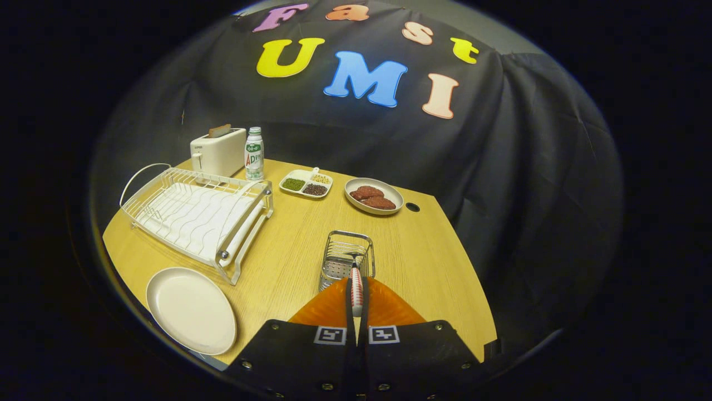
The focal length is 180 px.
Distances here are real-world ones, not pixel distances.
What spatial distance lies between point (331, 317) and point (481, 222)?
949mm

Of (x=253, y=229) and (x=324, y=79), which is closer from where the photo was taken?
(x=253, y=229)

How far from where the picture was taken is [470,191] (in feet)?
2.798

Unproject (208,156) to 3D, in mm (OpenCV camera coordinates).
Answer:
(-426, -165, 358)

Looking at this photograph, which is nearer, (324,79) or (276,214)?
(276,214)

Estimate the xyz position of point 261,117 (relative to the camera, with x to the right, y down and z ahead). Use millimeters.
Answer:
(-478, -501, 677)

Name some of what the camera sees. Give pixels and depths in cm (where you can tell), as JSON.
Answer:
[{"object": "spoon", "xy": [356, 287]}, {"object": "empty white plate", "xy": [190, 309]}, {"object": "small bottle", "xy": [254, 153], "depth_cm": 43.3}, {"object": "small wire basket", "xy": [346, 257]}, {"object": "wooden table", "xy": [295, 245], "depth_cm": 33.7}, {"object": "white wire dish rack", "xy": [194, 217]}]

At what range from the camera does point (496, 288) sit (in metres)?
0.611

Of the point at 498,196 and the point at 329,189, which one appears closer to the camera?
the point at 329,189

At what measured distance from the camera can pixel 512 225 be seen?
624mm

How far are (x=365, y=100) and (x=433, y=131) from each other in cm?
36.1

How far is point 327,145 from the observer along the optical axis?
2.599 feet

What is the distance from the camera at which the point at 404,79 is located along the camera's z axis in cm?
62.3

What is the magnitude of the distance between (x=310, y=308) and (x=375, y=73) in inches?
36.57

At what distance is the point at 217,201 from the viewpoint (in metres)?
0.346

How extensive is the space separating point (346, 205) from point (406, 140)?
51.9 cm

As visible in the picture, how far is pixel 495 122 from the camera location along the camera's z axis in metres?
0.664

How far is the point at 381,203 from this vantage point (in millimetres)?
541
